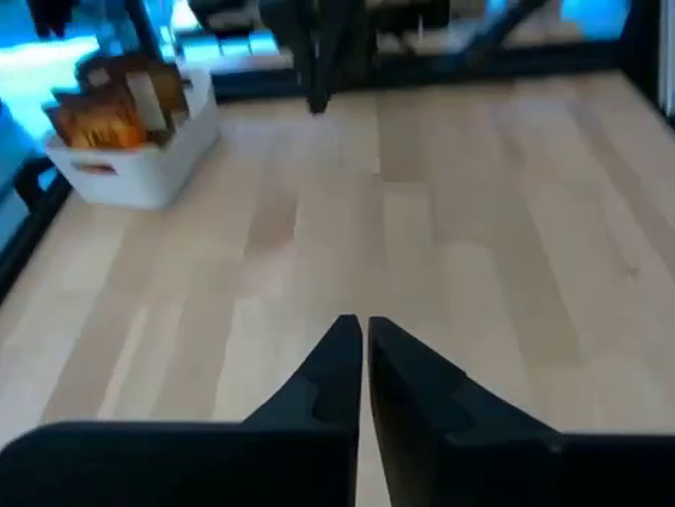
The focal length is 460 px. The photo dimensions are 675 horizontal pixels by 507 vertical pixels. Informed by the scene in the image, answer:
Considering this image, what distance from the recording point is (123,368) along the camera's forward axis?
37.2cm

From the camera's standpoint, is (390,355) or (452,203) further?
(452,203)

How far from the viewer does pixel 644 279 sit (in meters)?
0.396

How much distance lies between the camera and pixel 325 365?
7.7cm

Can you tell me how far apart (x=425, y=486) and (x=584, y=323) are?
0.358 m

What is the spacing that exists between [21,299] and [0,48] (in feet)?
11.433

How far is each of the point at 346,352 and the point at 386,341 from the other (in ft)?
0.034

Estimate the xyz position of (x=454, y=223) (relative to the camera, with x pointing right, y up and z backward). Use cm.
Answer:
(11.5, 3.0, -46.0)

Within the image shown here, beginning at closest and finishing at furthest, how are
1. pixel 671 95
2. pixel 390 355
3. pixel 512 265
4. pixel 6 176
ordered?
pixel 390 355, pixel 512 265, pixel 671 95, pixel 6 176

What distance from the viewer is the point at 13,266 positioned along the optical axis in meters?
0.452

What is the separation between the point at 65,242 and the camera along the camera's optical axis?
48.6 cm

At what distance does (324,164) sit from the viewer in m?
0.543

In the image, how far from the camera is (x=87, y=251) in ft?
1.554

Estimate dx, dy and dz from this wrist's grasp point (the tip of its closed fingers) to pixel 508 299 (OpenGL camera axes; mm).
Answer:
(140, -18, -283)

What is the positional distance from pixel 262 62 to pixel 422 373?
2.367ft

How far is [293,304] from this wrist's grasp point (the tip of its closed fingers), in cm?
29.9

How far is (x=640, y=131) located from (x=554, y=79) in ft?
0.468

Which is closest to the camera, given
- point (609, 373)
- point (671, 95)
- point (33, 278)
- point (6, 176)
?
point (609, 373)

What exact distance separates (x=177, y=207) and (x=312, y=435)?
51.3 cm

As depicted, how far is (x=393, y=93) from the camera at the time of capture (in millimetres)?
639

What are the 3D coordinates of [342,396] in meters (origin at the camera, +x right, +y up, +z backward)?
(0.001, -0.021, -0.066)

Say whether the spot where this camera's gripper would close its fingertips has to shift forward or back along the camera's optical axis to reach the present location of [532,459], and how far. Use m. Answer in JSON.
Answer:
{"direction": "back", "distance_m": 0.071}

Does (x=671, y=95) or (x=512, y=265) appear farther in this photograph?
(x=671, y=95)

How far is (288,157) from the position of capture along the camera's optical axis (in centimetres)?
55.9

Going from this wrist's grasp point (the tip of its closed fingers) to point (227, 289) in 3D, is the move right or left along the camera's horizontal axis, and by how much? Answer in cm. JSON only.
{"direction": "left", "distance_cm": 10.7}

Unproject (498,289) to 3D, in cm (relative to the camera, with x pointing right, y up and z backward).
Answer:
(13.7, -3.1, -40.0)

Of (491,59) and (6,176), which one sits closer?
(491,59)
